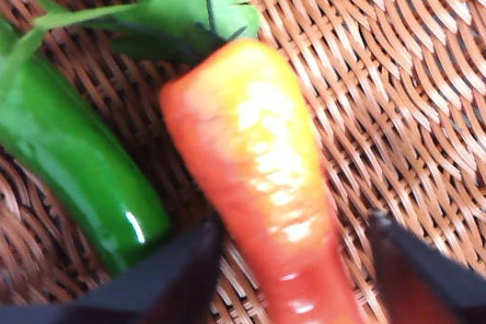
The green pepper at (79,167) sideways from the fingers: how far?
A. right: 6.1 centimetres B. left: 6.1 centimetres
B

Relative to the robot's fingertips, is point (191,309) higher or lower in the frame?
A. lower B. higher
A

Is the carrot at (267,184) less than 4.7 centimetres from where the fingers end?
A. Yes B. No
A

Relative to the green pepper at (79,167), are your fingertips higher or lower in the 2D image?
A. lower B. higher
A

